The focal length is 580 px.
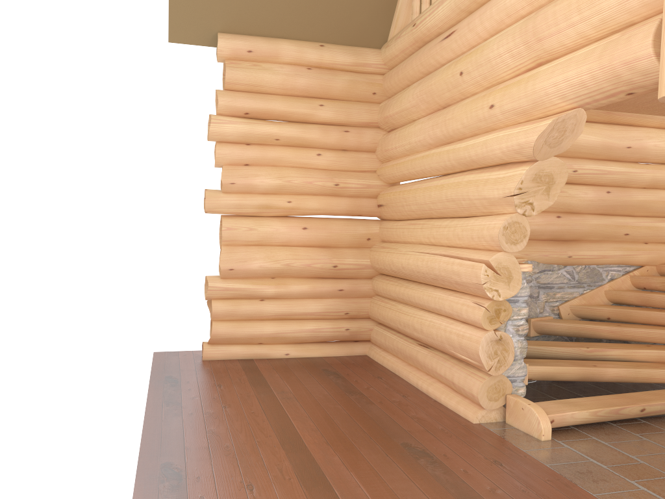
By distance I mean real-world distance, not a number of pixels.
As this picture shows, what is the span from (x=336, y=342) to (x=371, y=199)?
2131 mm

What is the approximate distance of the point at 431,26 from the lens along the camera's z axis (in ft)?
21.9

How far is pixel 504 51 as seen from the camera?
5.09 meters

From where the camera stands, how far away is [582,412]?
524cm

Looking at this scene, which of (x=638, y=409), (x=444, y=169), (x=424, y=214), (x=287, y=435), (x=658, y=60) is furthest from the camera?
(x=424, y=214)

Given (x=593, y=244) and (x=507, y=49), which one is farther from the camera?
(x=593, y=244)

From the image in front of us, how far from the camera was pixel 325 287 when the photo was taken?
26.7ft

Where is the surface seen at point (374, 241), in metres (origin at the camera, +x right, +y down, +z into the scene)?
(0.61, -0.12, 8.36)

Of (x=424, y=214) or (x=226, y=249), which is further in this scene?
(x=226, y=249)

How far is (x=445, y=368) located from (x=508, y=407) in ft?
2.84

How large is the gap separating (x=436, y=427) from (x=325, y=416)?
106 cm

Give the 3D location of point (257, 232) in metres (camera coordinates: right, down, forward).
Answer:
(-1.03, -0.23, 7.89)

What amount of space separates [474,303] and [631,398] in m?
1.84

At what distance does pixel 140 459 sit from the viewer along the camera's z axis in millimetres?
4413

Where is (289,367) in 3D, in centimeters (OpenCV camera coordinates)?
(-55, 153, 749)

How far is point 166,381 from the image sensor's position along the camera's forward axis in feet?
21.9

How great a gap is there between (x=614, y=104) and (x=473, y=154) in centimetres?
138

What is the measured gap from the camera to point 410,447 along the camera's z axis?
4.79m

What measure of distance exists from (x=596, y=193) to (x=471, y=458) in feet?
13.3

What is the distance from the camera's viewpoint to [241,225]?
785cm

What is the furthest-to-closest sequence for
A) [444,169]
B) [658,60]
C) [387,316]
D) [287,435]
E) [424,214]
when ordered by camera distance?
[387,316] → [424,214] → [444,169] → [287,435] → [658,60]

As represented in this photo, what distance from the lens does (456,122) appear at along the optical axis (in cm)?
591

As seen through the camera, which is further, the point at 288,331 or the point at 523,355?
the point at 288,331
